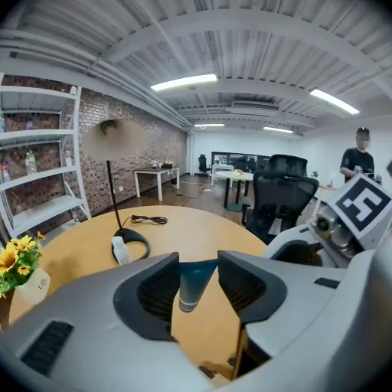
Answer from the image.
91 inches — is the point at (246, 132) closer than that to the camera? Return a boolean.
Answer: false
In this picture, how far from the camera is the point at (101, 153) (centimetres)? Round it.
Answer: 24 centimetres
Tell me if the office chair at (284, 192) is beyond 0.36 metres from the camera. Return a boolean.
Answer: true
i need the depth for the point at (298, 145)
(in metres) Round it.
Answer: 4.19 metres
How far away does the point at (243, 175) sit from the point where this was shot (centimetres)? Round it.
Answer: 221 centimetres
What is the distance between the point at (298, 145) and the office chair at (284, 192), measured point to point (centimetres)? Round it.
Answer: 597 centimetres
